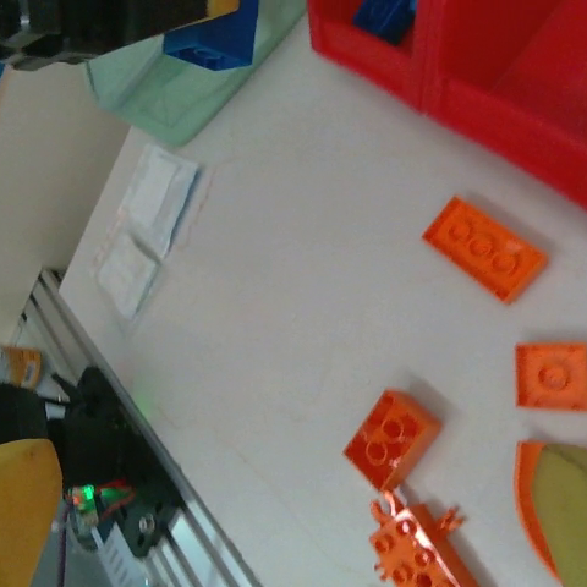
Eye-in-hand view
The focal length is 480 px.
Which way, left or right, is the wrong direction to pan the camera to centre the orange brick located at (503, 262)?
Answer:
Left
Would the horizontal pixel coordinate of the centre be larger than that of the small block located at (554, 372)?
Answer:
No
